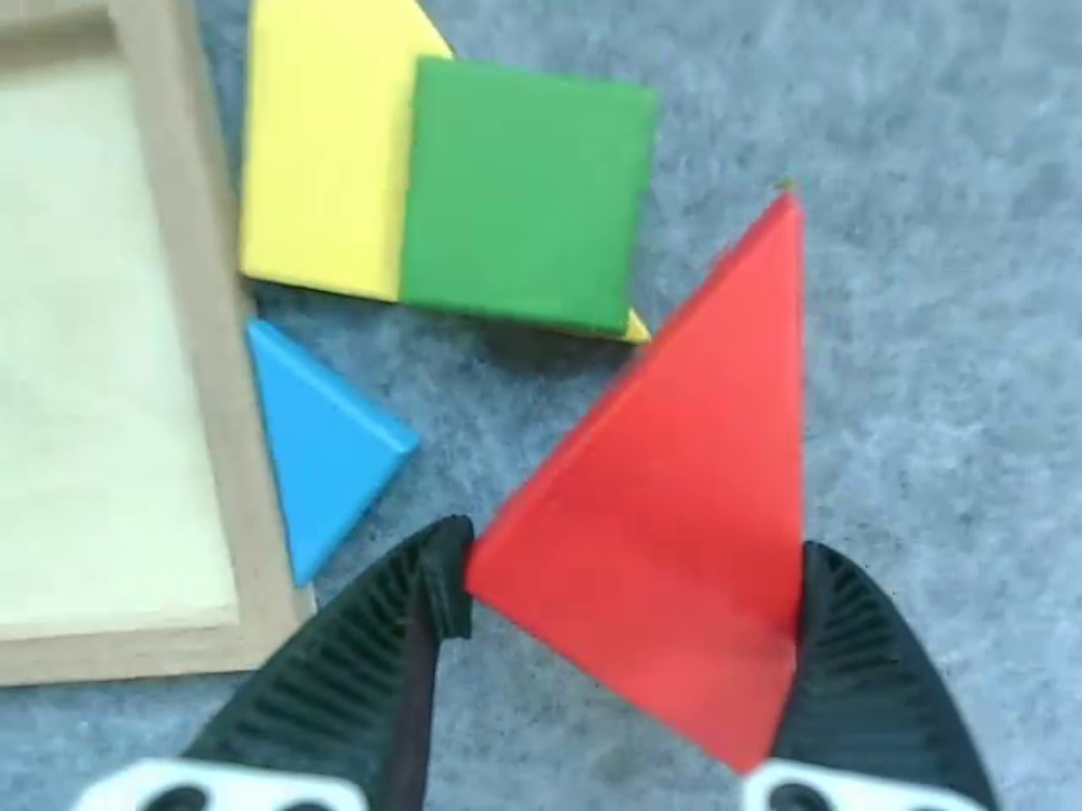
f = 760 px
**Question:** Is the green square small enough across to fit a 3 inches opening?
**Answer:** Yep

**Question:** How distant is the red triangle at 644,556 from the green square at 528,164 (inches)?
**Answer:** 2.3 inches

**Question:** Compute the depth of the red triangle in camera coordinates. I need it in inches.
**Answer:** 4.3 inches

